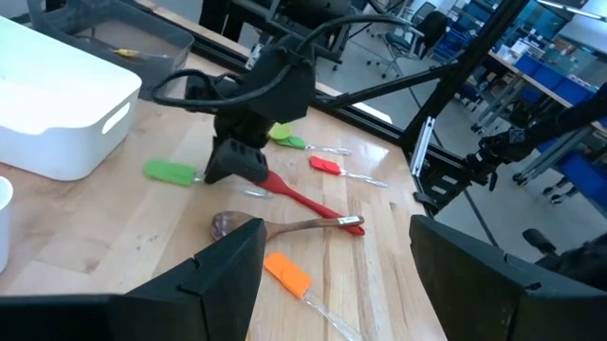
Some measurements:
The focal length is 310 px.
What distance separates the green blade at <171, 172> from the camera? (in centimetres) 39.5
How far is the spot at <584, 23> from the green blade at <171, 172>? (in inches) 203.2
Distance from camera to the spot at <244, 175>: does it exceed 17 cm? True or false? true
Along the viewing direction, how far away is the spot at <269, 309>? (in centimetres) 32.0
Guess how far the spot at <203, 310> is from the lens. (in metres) 0.061
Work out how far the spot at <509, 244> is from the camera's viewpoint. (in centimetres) 242.8
